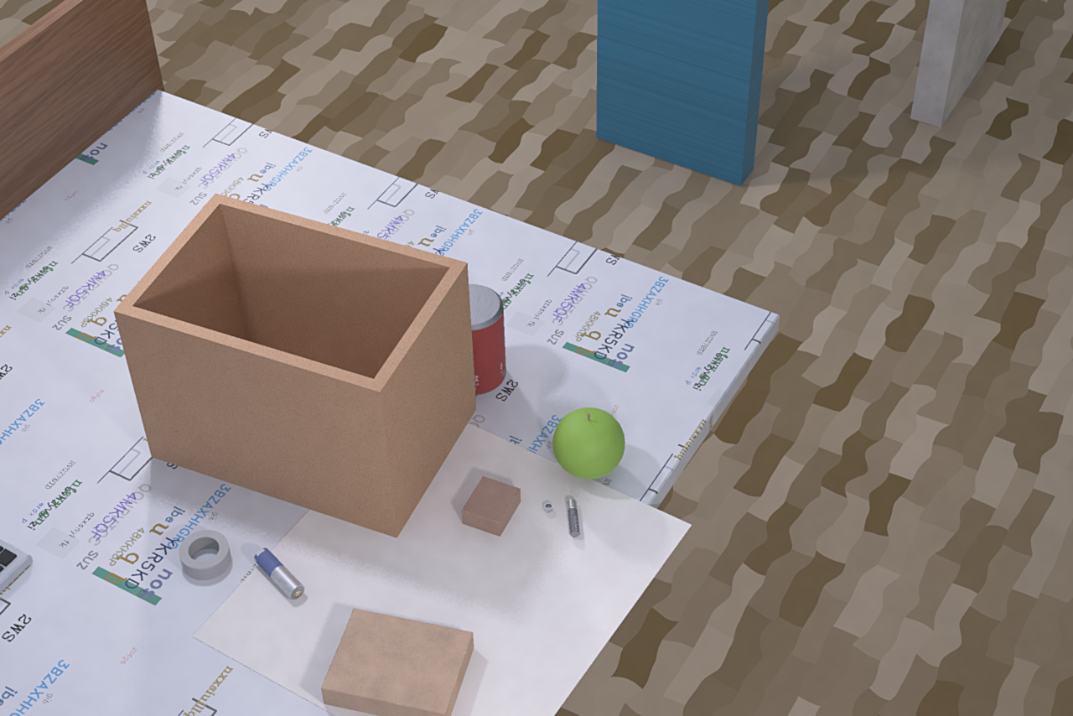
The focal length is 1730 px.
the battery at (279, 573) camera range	1.76 metres.
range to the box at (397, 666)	1.66 metres.
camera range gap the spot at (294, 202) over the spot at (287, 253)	0.33 metres.
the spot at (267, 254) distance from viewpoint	1.88 metres.
